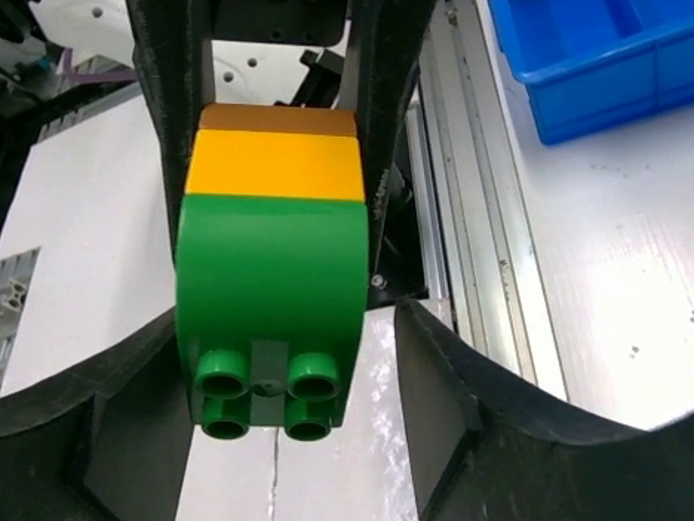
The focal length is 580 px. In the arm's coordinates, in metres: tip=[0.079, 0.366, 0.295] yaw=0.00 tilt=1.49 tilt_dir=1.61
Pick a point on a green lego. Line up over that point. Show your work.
Green lego: pixel (272, 269)
Where the gripper would land: (521, 504)
Offset right in the picture: about 0.021 m (as if seen from straight overhead; perspective puts the point's pixel left of the landing spot)
Offset up in the picture: about -0.020 m (as if seen from straight overhead; perspective puts the point's pixel above the landing spot)
Picture right, in the arm's axes = (cos(yaw), sin(yaw)) = (cos(0.00), sin(0.00)) = (1.000, 0.000)
Picture up, in the arm's axes = (-sin(yaw), cos(yaw)) = (0.000, 1.000)
Move = offset right * picture right + offset up * picture up = 0.021 * (1.000, 0.000) + (-0.020) * (0.000, 1.000) = (0.021, -0.020) m
Target = tip + move = (0.079, 0.366) + (0.021, -0.020) = (0.100, 0.346) m
Distance to move = sqrt(0.021^2 + (-0.020)^2) = 0.029 m
Already lined up (within 0.02 m)? 0.029 >= 0.02, so no
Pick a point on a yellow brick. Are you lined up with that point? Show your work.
Yellow brick: pixel (272, 165)
Where the gripper would land: (521, 504)
Offset right in the picture: about 0.021 m (as if seen from straight overhead; perspective puts the point's pixel left of the landing spot)
Offset up in the picture: about 0.001 m
Picture right, in the arm's axes = (cos(yaw), sin(yaw)) = (cos(0.00), sin(0.00)) = (1.000, 0.000)
Picture up, in the arm's axes = (-sin(yaw), cos(yaw)) = (0.000, 1.000)
Move = offset right * picture right + offset up * picture up = 0.021 * (1.000, 0.000) + 0.001 * (0.000, 1.000) = (0.021, 0.001) m
Target = tip + move = (0.079, 0.366) + (0.021, 0.001) = (0.100, 0.367) m
Distance to move = sqrt(0.021^2 + 0.001^2) = 0.021 m
Lined up (within 0.02 m)? 0.021 >= 0.02, so no
